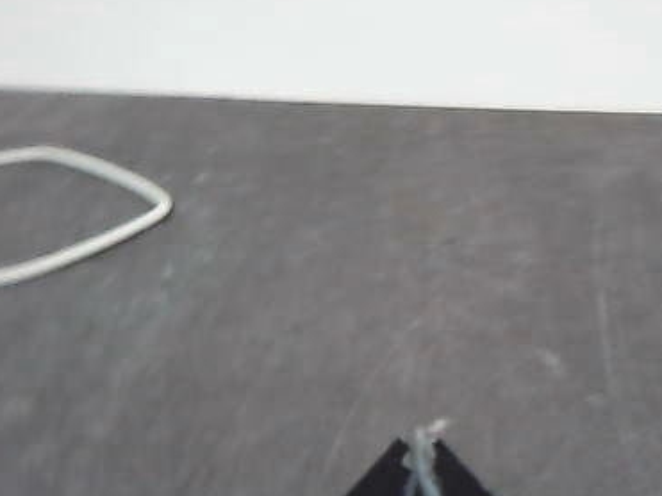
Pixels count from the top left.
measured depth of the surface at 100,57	766 mm
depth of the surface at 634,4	711 mm
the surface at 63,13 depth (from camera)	751 mm
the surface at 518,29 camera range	730 mm
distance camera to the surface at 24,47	766 mm
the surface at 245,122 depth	706 mm
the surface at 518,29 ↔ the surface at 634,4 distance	105 mm
